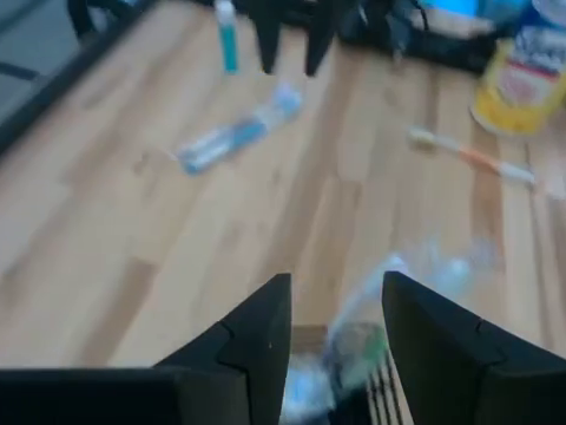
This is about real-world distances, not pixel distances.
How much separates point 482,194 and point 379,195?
0.448 feet

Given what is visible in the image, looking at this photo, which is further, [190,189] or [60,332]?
[190,189]

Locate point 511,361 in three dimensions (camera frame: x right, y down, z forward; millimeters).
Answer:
(35, 23, 56)

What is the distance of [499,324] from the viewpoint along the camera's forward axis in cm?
36.9

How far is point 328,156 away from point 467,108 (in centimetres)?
25.1

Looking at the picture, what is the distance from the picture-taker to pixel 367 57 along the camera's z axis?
617 millimetres

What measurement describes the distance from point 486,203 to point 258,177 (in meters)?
0.282

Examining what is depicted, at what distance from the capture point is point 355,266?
1.304ft

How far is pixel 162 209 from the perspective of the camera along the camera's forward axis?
422 millimetres

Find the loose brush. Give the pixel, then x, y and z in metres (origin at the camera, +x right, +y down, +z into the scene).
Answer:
(475,154), at (0.259, -0.079, 0.497)

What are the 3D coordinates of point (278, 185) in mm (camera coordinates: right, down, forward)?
(-4, -31, 451)

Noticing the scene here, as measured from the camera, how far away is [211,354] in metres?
0.062

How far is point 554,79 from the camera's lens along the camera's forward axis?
44.1 cm

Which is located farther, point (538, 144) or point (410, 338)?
point (538, 144)

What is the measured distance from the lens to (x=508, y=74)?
472mm

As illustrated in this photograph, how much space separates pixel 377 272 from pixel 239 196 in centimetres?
17.4

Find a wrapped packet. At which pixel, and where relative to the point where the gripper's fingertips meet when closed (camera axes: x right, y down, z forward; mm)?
[241, 128], offset (-70, -129, 389)

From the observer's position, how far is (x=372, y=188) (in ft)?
1.508

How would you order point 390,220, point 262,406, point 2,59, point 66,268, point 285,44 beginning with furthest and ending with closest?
1. point 2,59
2. point 285,44
3. point 390,220
4. point 66,268
5. point 262,406
